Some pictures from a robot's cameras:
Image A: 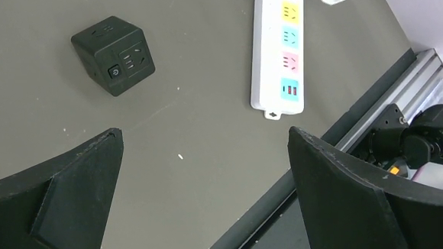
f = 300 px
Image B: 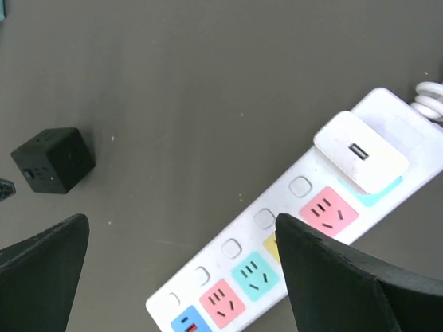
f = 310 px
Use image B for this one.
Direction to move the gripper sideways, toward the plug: right.
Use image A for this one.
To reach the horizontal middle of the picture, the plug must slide right.
